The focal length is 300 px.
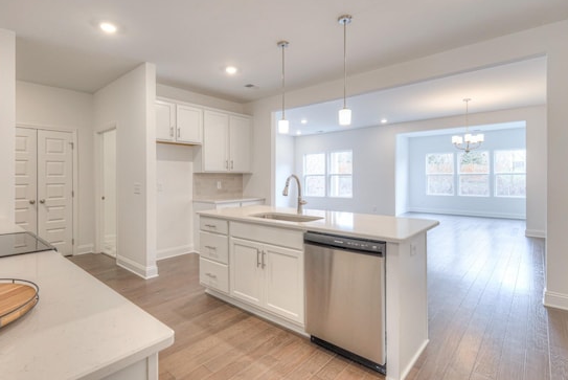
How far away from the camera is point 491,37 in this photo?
121 inches

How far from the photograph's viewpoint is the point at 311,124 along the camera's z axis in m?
8.22

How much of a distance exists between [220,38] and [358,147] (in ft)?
22.0

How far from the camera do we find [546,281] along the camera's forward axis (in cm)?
300

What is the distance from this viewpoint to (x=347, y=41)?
3123 mm

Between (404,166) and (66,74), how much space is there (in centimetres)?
893

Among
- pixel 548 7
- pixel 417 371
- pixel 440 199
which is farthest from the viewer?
pixel 440 199

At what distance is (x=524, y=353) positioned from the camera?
7.30 feet

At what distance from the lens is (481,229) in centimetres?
696

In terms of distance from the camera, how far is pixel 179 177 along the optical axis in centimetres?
486

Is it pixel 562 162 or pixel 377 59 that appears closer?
pixel 562 162

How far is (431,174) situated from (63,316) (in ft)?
34.8

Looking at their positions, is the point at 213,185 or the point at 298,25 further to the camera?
the point at 213,185

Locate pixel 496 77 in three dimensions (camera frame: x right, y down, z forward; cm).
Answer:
(313, -166, 445)

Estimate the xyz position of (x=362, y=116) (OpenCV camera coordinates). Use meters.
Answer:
(1.91, -1.80, 7.31)

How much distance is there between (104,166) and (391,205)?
7011 millimetres

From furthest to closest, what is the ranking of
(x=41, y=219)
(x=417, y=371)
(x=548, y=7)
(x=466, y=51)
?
(x=41, y=219) → (x=466, y=51) → (x=548, y=7) → (x=417, y=371)

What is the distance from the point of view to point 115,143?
4569 mm

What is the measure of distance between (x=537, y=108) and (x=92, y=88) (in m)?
8.39

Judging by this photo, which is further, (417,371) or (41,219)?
(41,219)

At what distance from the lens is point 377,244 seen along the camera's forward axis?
1.91 m

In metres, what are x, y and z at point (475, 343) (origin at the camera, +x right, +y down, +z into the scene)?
(1.43, 1.15, 2.35)

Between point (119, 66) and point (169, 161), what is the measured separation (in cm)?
154
